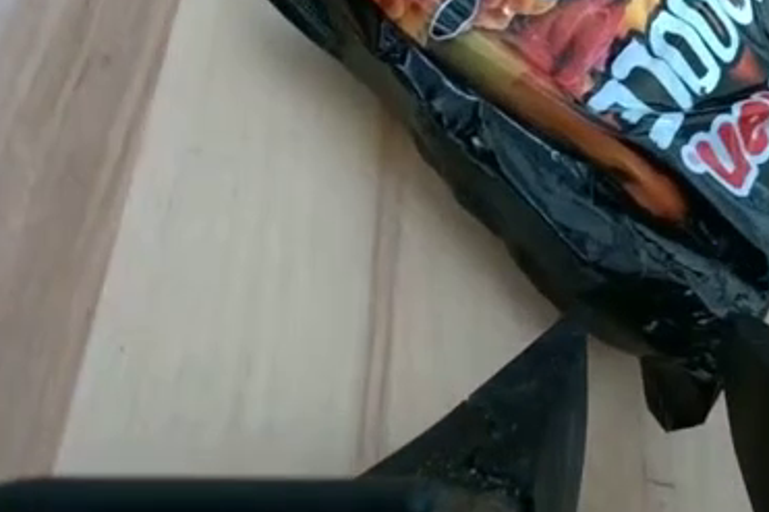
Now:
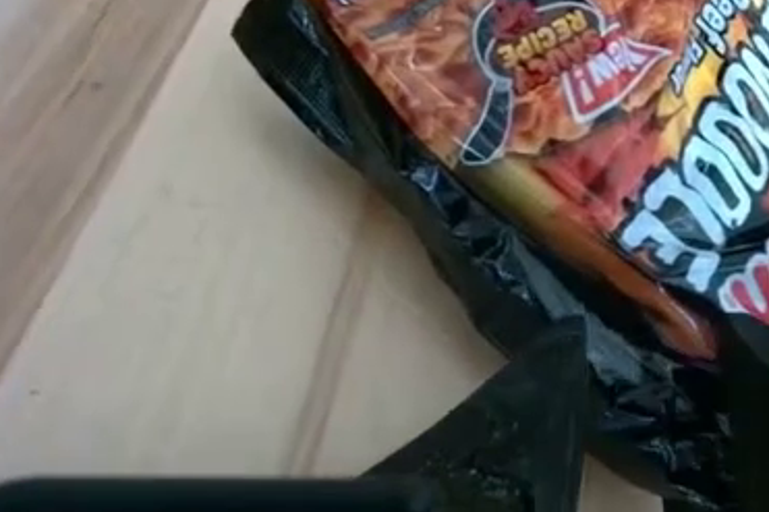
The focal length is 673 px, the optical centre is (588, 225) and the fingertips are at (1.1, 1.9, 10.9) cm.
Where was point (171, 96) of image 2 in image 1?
[176, 59]
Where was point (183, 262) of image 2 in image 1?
[227, 214]
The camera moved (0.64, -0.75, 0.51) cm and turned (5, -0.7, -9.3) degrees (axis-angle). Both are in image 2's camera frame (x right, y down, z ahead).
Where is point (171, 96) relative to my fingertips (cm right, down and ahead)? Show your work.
Match in image 1: (176, 59)
Lens distortion: small
With the camera's turn undone = (176, 59) rotated by (-5, 0.7, 9.3) degrees = (222, 59)
Parallax in x = 222 − 171 = 51 px
Pixels from centre = 222 − 588 = -366 px
Depth = (focal length × move right − pixels from centre × move ahead) ÷ parallax = (673 × 0.64 − (-366) × 0.51) ÷ 51 = (430.72 − (-186.66)) ÷ 51 = 617.38 ÷ 51 = 12.1 cm
Right of the camera = (x − centre x) × depth ÷ focal length = (171 − 588) × 12.1 ÷ 673 = -7.5 cm
Down from the camera = (y − centre y) × depth ÷ focal length = (96 − 225) × 12.1 ÷ 673 = -2.3 cm
Offset = (right, down, depth) − fingertips = (-7.5, -2.3, 12.1) − (1.1, 1.9, 10.9) = (-8.6, -4.2, 1.2) cm
Between the fingers? no
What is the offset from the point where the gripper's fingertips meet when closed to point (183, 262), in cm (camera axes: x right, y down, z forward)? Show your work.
Match in image 1: (227, 214)
Lens distortion: small
With the camera's turn undone = (227, 214) rotated by (-5, 0.7, 9.3) degrees = (240, 215)
Parallax in x = 240 − 183 = 57 px
Pixels from centre = 240 − 588 = -348 px
Depth = (focal length × move right − pixels from centre × move ahead) ÷ parallax = (673 × 0.64 − (-348) × 0.51) ÷ 57 = (430.72 − (-177.48)) ÷ 57 = 608.2 ÷ 57 = 10.7 cm
Right of the camera = (x − centre x) × depth ÷ focal length = (183 − 588) × 10.7 ÷ 673 = -6.4 cm
Down from the camera = (y − centre y) × depth ÷ focal length = (262 − 225) × 10.7 ÷ 673 = 0.6 cm
Offset = (right, down, depth) − fingertips = (-6.4, 0.6, 10.7) − (1.1, 1.9, 10.9) = (-7.5, -1.3, -0.2) cm
Between the fingers? no
